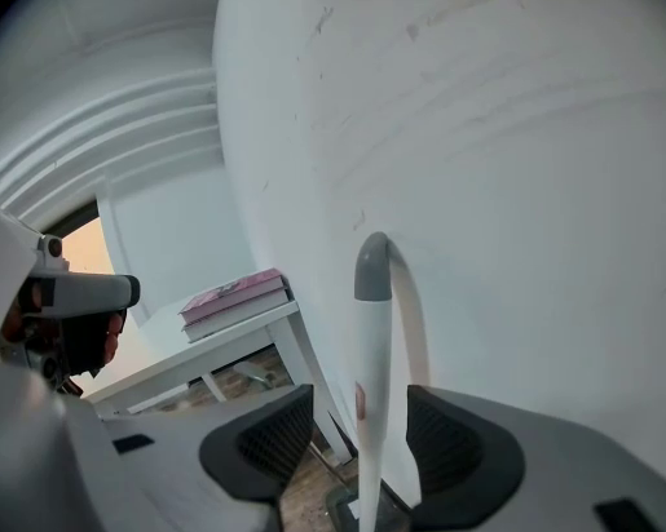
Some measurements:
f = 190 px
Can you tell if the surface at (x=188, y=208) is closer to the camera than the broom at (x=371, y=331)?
No.

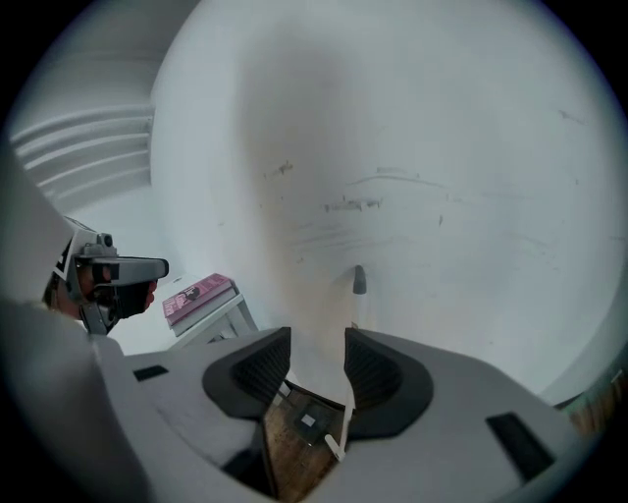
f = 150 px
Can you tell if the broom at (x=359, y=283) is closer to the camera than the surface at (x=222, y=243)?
Yes.

